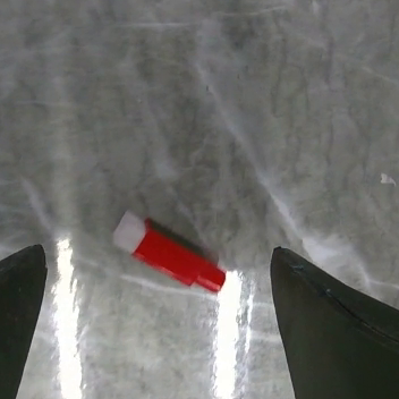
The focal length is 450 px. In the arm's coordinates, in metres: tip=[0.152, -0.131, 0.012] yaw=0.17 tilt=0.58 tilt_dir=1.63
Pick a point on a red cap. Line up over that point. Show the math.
Red cap: pixel (169, 254)
Where the gripper would land: (156, 260)
Error right in the picture: about 0.005 m
Error up in the picture: about 0.003 m
Picture right, in the arm's axes = (cos(yaw), sin(yaw)) = (cos(0.17), sin(0.17)) = (0.986, 0.169)
Picture up, in the arm's axes = (-sin(yaw), cos(yaw)) = (-0.169, 0.986)
Move = error right * picture right + error up * picture up = 0.005 * (0.986, 0.169) + 0.003 * (-0.169, 0.986) = (0.004, 0.004) m
Goal = tip + move = (0.152, -0.131) + (0.004, 0.004) = (0.156, -0.127) m
Distance to move = sqrt(0.004^2 + 0.004^2) = 0.006 m
Lined up before moving (within 0.02 m)? 0.006 < 0.02, so yes
